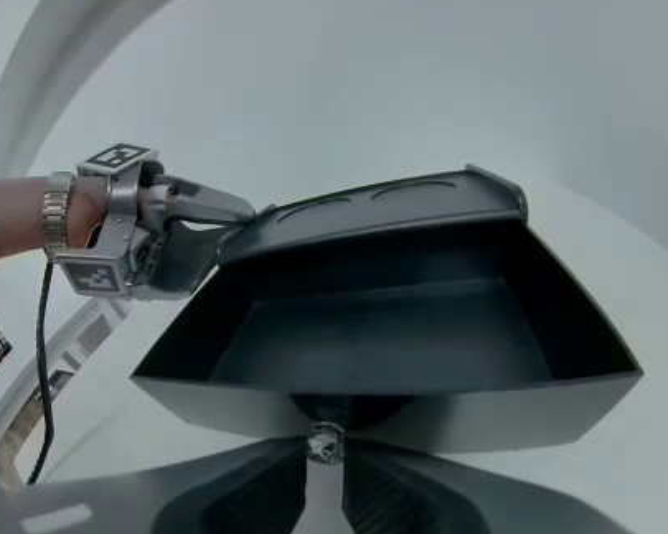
What distance is the surface at (160, 356) from the camera at?

14.2 centimetres

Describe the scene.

A dark, empty, open-topped container is in the middle of the view against pale, plain surroundings. On the left, an arm wearing a metal watch reaches in with a grey hand-worn device that has black-and-white square markers and touches the container's edge. The dark fingers of the camera's own gripper are at the bottom.

How far from the camera would you say the empty drawer located at (404, 337) is?

16.5 centimetres

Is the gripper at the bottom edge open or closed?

The gripper looks nearly closed, with only a narrow gap between its fingers.

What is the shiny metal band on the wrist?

Watch

